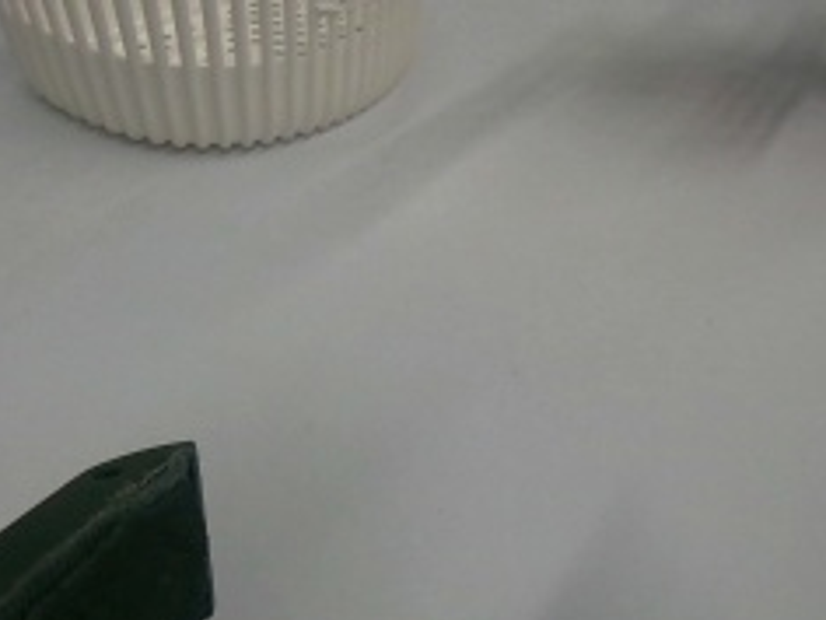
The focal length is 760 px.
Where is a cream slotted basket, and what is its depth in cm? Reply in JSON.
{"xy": [176, 71], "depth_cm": 23.0}
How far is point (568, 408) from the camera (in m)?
0.21
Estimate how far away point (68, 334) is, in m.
0.20
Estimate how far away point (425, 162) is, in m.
0.28
